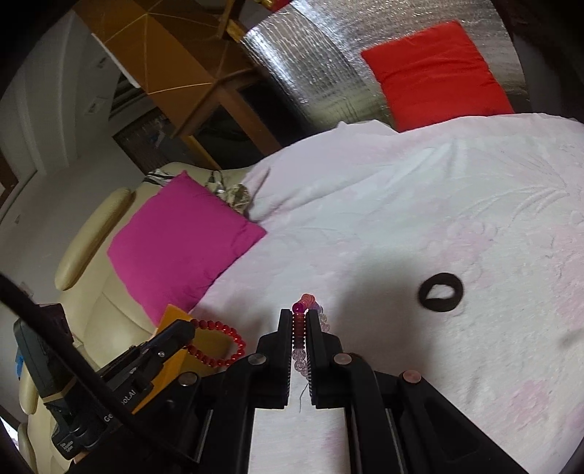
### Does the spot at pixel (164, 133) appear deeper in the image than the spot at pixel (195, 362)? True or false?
True.

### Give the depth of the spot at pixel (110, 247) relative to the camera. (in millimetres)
About 537mm.

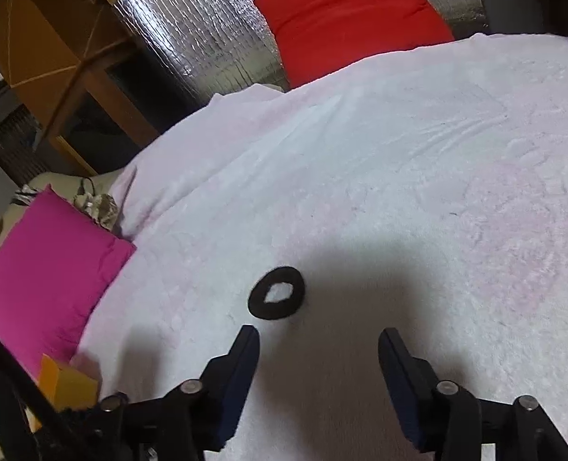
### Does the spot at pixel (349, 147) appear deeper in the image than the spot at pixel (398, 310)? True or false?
True.

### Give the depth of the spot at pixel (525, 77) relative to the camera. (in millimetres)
About 212mm.

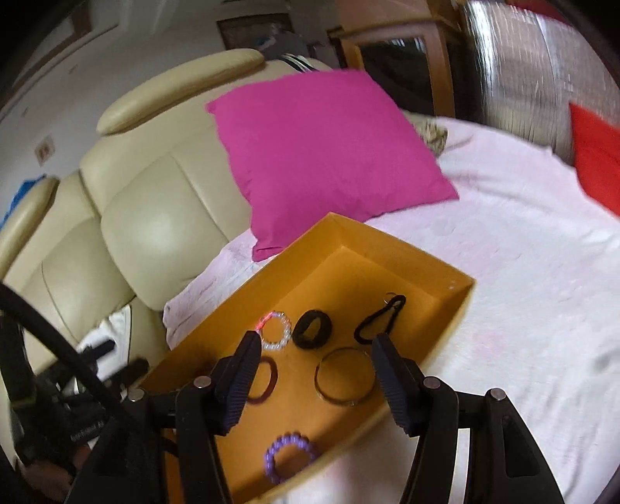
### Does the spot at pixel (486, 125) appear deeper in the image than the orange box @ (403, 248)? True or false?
True.

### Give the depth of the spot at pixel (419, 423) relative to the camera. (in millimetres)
About 61mm.

